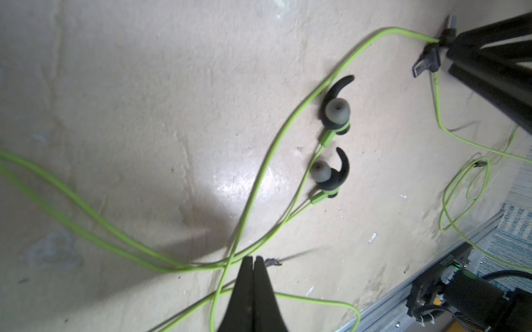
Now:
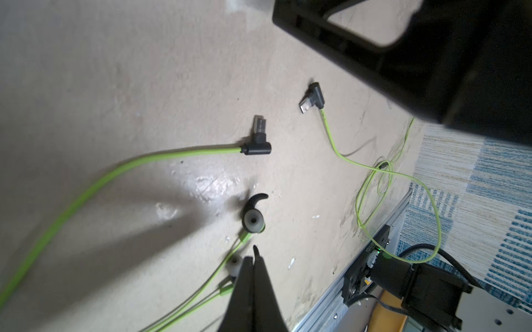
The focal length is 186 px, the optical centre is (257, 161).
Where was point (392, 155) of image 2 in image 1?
[491, 155]
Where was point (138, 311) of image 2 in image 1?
[264, 220]
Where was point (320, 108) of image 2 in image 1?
[433, 71]
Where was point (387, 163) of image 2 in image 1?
[485, 163]
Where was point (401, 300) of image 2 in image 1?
[486, 329]
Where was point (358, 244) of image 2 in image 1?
[434, 251]
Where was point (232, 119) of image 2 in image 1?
[362, 64]
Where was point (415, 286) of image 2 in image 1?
[513, 317]
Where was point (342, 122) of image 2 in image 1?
[449, 96]
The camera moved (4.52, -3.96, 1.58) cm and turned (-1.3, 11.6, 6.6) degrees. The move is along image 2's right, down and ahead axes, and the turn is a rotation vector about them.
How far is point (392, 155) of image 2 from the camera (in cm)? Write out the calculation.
Match in image 1: (491, 155)
Lens distortion: small
Without the rotation = (491, 155) rotated by (1.3, -11.6, -6.6) degrees = (411, 132)
Parallax in y = 132 - 155 = -23 px
Pixels from centre = 132 - 161 = -29 px
Depth = (focal length * move down - pixels from centre * move ahead) / parallax = (186 * (-3.96) - (-29) * 1.58) / (-23) = (-736.56 - (-45.82)) / (-23) = -690.74 / (-23) = 30.0 cm
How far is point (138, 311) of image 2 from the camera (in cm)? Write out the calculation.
Match in image 1: (264, 220)
Lens distortion: small, but non-square pixels can throw off triangulation
Estimated depth ≈ 9.3 cm
